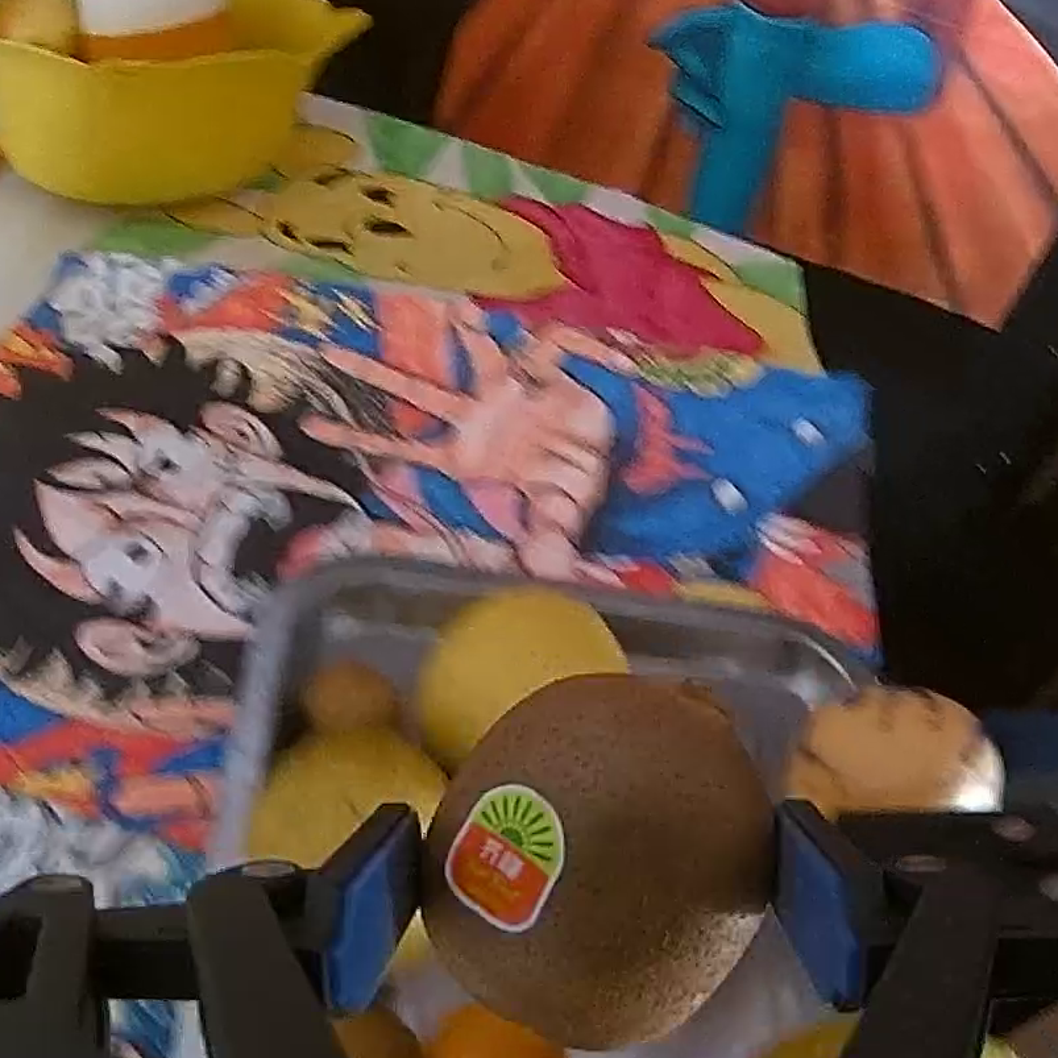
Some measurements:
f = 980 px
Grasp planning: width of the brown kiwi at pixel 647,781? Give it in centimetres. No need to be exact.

5 centimetres

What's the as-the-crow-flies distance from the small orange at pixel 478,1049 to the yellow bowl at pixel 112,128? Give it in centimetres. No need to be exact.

42 centimetres

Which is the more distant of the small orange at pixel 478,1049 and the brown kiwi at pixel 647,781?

the small orange

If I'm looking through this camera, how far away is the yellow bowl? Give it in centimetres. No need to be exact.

39 centimetres

